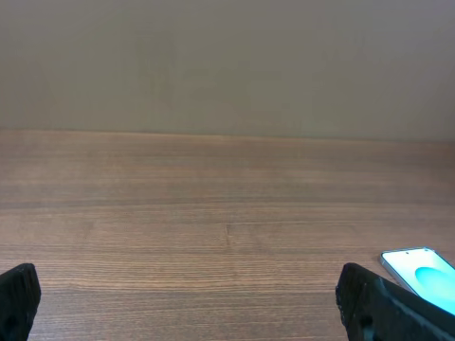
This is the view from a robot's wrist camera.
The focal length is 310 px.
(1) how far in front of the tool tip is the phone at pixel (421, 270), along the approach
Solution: 6.9 in
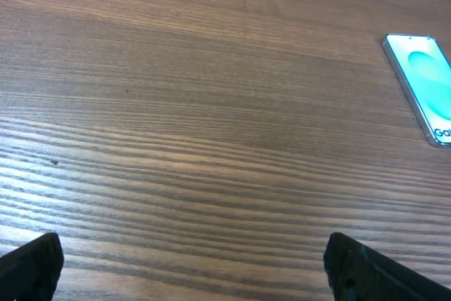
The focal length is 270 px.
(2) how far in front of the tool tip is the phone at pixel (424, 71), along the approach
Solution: 9.4 in
